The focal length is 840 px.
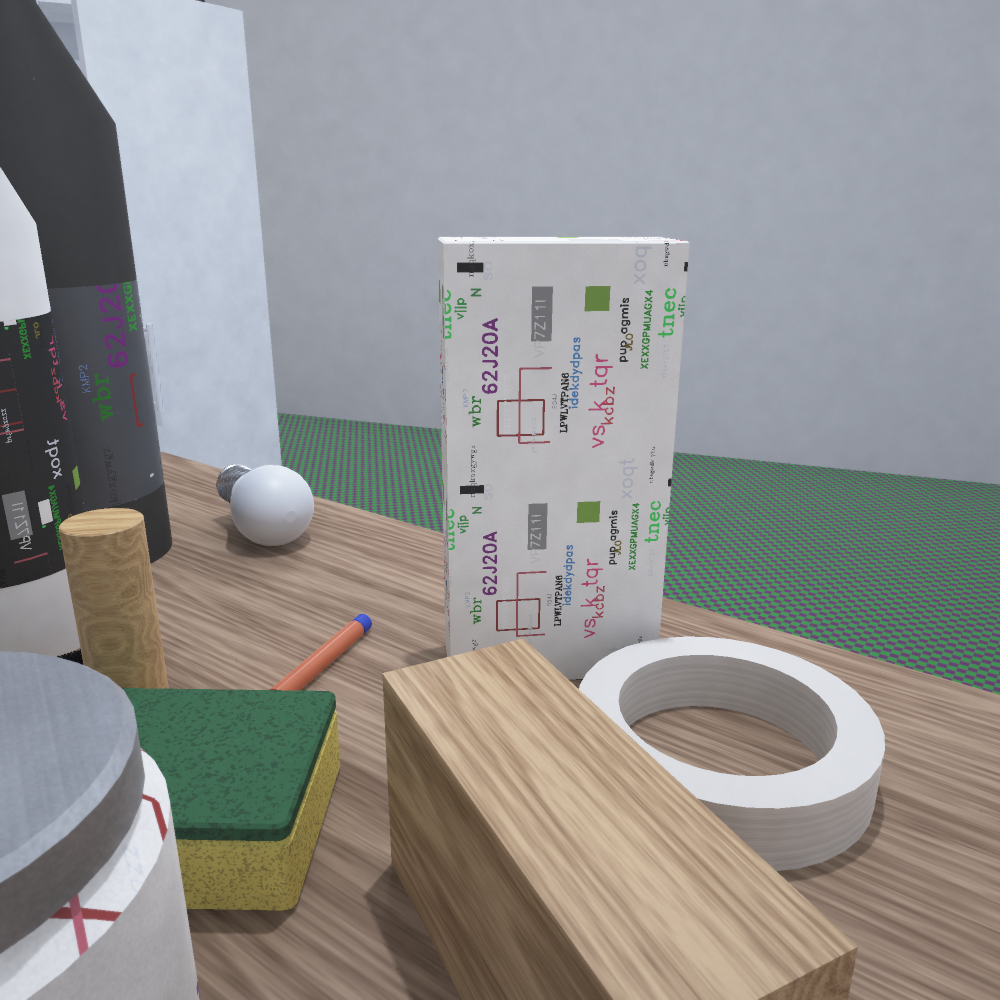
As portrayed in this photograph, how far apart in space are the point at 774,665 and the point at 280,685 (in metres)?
0.198

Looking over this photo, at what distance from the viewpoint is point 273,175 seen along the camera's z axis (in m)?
3.251

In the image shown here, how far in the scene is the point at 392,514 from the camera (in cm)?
243.0

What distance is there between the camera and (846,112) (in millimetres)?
2539

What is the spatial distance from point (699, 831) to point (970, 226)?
2854 millimetres

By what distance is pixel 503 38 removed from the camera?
9.211 feet

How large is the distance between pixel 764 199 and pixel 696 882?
2.845m

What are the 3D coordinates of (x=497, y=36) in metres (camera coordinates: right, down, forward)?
(-0.008, -1.550, 2.812)

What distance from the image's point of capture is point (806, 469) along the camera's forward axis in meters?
2.859

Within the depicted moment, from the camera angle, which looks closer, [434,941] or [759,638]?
[434,941]

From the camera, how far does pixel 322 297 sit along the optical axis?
3.344 m

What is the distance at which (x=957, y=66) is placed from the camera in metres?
2.411

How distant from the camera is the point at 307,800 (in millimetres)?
257

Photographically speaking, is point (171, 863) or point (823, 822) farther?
point (823, 822)

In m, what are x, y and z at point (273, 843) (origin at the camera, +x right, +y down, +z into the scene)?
(-0.064, 0.097, 0.236)

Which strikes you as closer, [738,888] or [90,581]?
[738,888]

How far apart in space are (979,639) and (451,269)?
1805 millimetres
